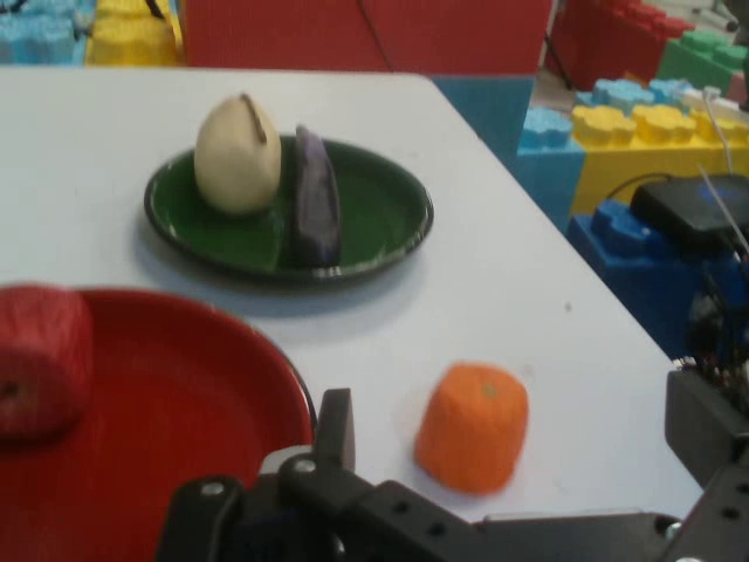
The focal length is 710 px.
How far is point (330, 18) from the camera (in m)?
1.099
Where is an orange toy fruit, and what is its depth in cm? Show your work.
Pixel: (472, 433)
Edge pixels: (454, 487), (495, 366)
Apparent span = √((495 - 454)² + (487 - 366)²) = 128 px
True span ≈ 6.9 cm
Distance from the camera = focal length × true span / apparent span = 710 × 6.9 / 128 = 38.3 cm
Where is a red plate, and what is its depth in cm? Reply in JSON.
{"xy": [199, 397], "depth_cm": 40.6}
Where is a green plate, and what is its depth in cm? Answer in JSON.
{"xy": [386, 205], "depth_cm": 60.8}
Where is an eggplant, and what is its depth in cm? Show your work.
Pixel: (316, 204)
Edge pixels: (295, 196), (338, 196)
Apparent span = 338 - 295 = 43 px
True span ≈ 3.4 cm
Distance from the camera = focal length × true span / apparent span = 710 × 3.4 / 43 = 56.1 cm
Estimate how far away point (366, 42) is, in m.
1.135
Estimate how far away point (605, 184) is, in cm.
145.4
